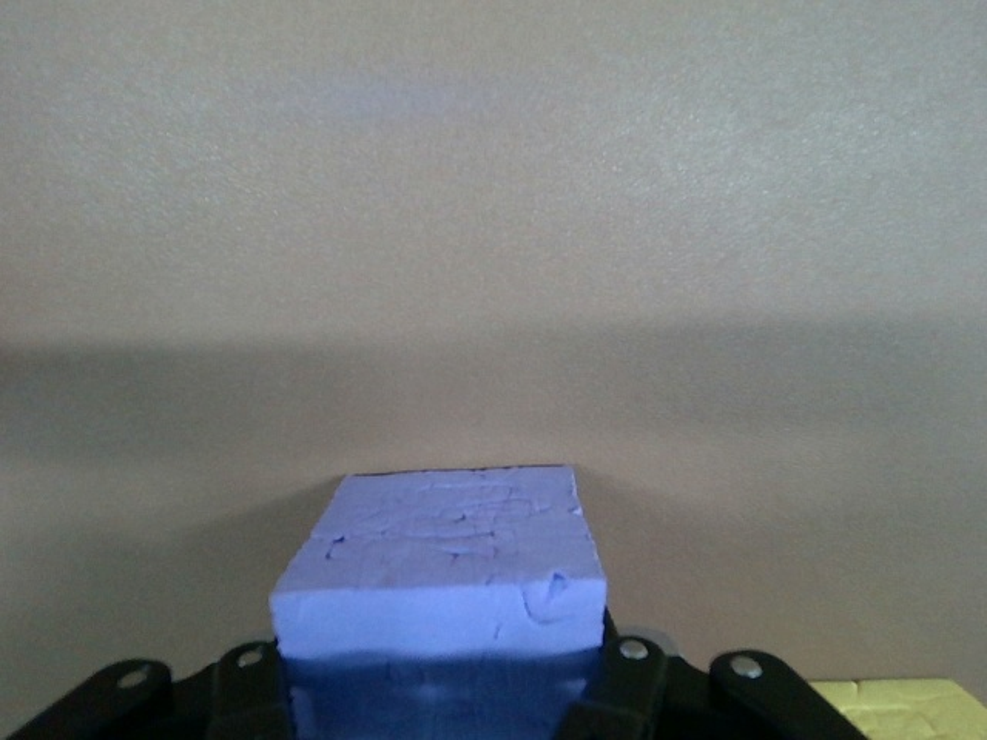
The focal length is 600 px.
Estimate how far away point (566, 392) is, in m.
0.163
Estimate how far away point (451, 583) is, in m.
0.108
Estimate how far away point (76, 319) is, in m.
0.156
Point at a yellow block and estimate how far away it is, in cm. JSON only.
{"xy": [889, 709], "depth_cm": 17.1}
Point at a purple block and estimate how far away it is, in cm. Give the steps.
Location: (437, 609)
Edge pixels: (272, 604), (605, 602)
Apparent size = √((605 − 272)² + (604 − 602)²) = 333 px
True size ≈ 6.1 cm
Distance = focal length × true size ÷ apparent size = 600 × 6.1 ÷ 333 = 11.0 cm
